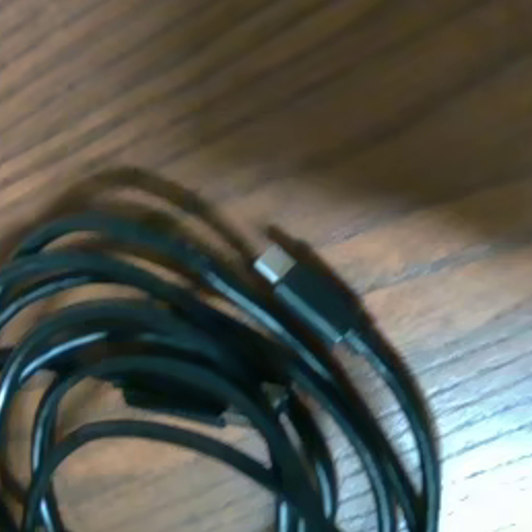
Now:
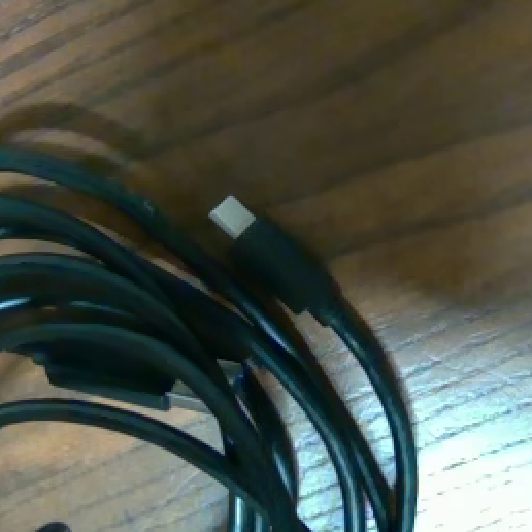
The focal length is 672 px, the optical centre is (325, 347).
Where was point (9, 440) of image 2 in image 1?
[93, 452]
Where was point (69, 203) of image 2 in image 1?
[138, 251]
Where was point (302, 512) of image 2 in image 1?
[341, 514]
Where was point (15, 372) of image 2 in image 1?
[98, 394]
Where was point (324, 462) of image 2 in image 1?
[360, 471]
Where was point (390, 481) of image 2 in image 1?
[417, 488]
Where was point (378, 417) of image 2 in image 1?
[406, 432]
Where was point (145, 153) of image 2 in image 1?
[201, 208]
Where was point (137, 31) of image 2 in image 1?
[192, 106]
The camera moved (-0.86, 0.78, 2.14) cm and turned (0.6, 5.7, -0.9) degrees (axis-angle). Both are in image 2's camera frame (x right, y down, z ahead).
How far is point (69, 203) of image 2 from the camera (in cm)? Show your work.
In image 1: (138, 251)
Lens distortion: small
Corrected for the turn = (138, 251) rotated by (-0.6, -5.7, 0.9) degrees = (66, 252)
Disparity in y = 252 - 203 = 49 px
Pixels from centre = 252 - 347 = -95 px
Depth = (focal length * move down - pixels from centre * move ahead) / disparity = (672 * 0.78 - (-95) * 2.14) / 49 = (524.16 - (-203.3)) / 49 = 727.46 / 49 = 14.8 cm
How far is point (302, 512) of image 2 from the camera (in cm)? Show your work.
In image 1: (341, 514)
Lens distortion: small
Corrected for the turn = (341, 514) rotated by (-0.6, -5.7, 0.9) degrees = (271, 522)
Disparity in x = 271 - 302 = -31 px
Pixels from centre = 271 - 325 = -54 px
Depth = (focal length * move right - pixels from centre * move ahead) / disparity = (672 * (-0.86) - (-54) * 2.14) / (-31) = (-577.92 - (-115.56)) / (-31) = -462.36 / (-31) = 14.9 cm
